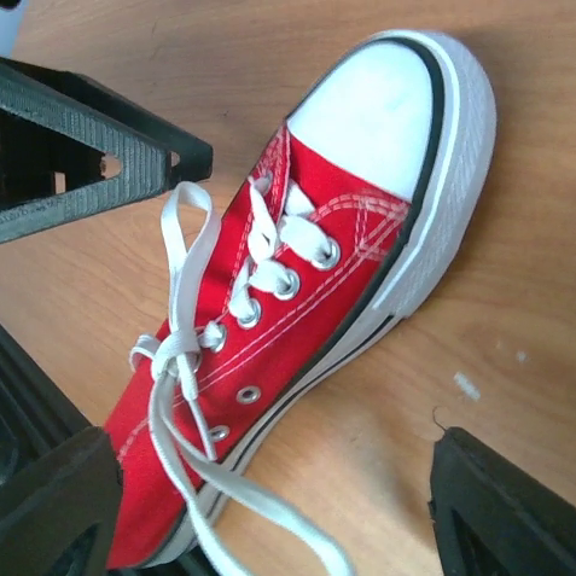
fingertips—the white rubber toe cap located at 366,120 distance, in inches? 4.1 in.
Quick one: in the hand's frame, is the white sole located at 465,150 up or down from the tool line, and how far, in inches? Up 1.9 in.
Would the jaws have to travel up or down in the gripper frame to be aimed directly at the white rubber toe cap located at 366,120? Up.
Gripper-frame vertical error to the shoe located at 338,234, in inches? Up 0.9 in.
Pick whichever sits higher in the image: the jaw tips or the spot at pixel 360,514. The jaw tips.
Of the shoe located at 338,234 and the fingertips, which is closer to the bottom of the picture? The fingertips.
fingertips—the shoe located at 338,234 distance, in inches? 2.9 in.
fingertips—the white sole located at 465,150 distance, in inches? 4.1 in.
